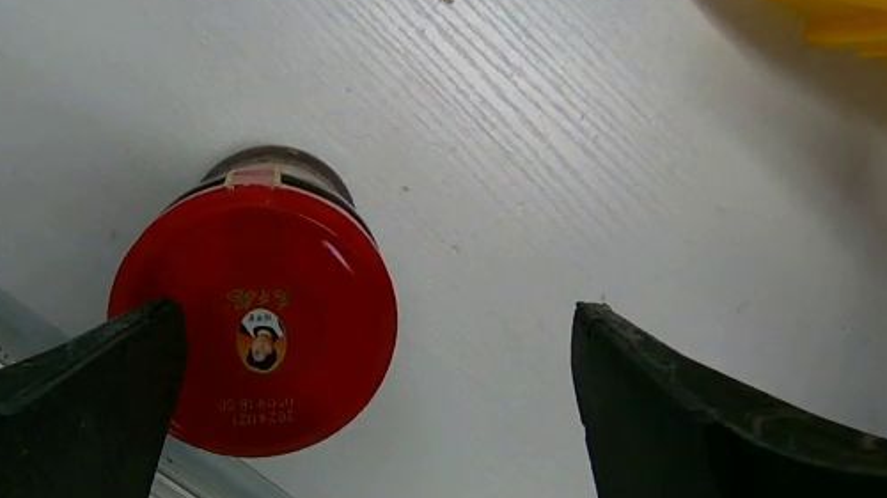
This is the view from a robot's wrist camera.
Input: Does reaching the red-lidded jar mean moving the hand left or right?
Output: left
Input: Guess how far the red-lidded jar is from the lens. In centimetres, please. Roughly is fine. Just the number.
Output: 16
